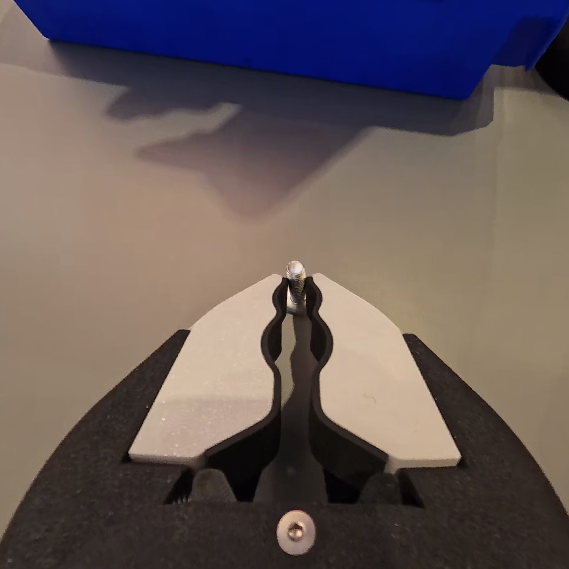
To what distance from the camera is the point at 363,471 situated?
6.6 centimetres

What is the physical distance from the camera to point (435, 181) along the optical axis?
17.9 centimetres

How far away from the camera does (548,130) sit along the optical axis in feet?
0.609

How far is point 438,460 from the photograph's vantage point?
6.1 cm

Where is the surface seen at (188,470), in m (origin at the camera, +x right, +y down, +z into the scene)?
(-0.018, 0.035, 0.061)

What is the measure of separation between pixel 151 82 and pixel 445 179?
18.3cm

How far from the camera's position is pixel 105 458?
2.47 inches

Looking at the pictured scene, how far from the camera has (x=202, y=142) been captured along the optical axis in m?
0.196

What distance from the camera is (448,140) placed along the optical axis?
18.7cm

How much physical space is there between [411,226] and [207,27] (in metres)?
0.154

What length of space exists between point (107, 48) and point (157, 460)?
25.8cm

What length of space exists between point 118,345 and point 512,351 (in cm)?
18.2

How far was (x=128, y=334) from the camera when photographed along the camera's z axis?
160 mm

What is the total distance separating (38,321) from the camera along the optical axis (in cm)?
16.4

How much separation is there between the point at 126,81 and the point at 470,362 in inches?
9.78

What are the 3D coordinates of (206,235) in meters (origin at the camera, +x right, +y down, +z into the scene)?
(-0.040, -0.025, 0.176)

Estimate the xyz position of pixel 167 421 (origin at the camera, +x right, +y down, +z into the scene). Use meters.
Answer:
(-0.024, 0.029, 0.070)
